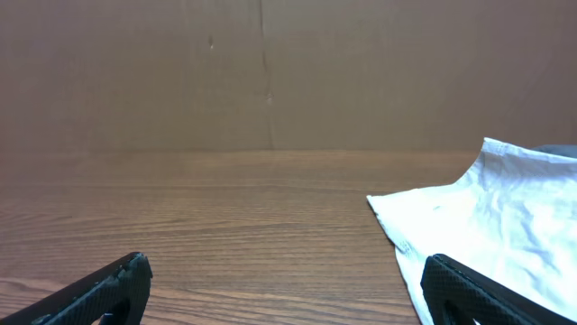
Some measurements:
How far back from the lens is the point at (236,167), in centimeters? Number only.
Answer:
58.1
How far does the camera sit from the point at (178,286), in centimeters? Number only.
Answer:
32.1
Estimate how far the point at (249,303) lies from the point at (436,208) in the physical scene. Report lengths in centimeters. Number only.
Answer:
28.4
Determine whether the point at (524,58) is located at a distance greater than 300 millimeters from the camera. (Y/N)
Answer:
Y.
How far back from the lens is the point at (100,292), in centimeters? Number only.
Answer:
7.1
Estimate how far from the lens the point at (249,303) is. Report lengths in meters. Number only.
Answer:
0.297
